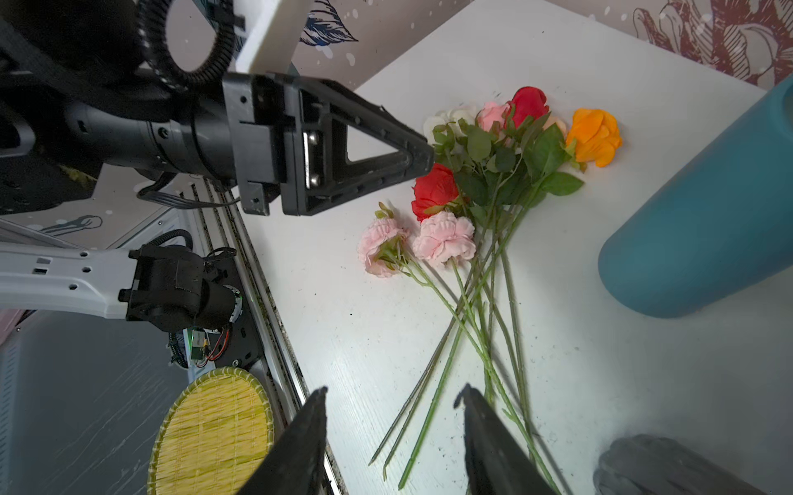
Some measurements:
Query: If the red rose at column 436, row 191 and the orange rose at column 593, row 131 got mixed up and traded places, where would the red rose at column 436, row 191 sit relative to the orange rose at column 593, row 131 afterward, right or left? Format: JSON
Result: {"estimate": "right"}
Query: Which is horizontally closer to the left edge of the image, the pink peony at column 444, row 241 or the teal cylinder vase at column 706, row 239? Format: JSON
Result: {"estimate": "the pink peony"}
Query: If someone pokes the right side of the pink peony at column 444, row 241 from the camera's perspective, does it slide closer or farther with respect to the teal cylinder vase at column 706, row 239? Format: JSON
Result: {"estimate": "farther"}
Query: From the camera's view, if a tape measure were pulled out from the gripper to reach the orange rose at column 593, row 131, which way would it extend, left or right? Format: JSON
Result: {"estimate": "right"}
